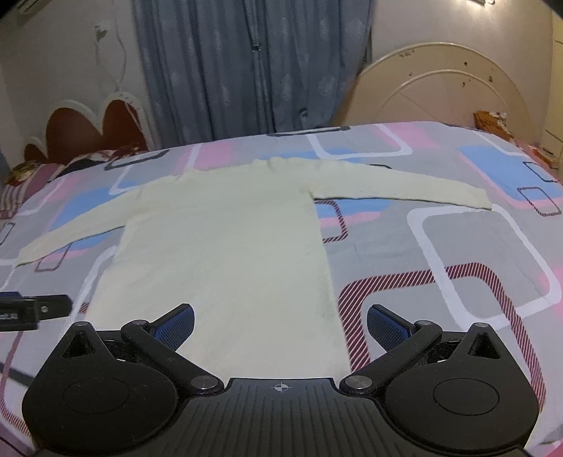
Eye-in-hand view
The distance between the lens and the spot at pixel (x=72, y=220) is 0.512 metres.
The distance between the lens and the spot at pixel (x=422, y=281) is 0.309 metres.
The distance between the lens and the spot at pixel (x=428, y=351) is 0.072 metres.
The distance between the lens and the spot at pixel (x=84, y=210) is 0.540 metres.
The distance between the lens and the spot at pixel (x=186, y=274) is 0.356 metres.
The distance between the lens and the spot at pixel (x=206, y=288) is 0.334 metres.
